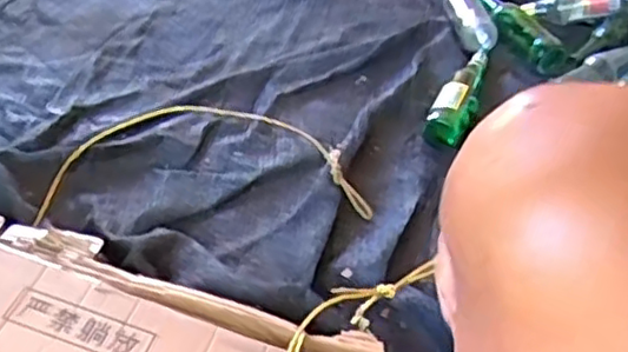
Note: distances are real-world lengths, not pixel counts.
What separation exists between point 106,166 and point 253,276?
323 mm

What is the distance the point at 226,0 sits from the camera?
5.220 ft

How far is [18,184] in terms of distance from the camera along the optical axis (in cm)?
108.9

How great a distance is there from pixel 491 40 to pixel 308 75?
380mm

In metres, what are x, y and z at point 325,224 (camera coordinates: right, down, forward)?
(0.017, 0.070, 1.087)

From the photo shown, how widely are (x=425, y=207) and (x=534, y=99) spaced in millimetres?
855

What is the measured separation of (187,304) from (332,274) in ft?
0.73

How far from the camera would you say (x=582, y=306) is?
0.885 feet

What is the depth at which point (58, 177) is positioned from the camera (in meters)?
1.12

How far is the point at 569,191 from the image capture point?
0.27 meters

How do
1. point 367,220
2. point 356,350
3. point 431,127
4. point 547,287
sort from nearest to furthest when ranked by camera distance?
1. point 547,287
2. point 356,350
3. point 367,220
4. point 431,127

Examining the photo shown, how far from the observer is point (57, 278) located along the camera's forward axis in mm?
908

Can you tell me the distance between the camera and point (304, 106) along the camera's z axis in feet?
4.40

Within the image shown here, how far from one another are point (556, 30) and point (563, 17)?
3.0 centimetres

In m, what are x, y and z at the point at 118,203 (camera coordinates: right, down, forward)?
(-0.296, 0.041, 1.118)

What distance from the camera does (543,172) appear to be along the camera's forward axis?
0.28 metres

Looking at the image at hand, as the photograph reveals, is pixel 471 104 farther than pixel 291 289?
Yes

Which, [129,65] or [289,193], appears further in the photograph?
[129,65]

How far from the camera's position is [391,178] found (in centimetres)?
120.3

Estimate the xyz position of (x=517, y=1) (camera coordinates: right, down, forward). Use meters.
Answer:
(0.440, -0.377, 1.603)

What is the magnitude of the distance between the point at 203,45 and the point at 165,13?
185 millimetres

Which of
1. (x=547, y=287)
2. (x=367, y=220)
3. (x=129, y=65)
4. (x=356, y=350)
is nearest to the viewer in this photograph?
(x=547, y=287)

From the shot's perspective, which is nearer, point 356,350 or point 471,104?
point 356,350
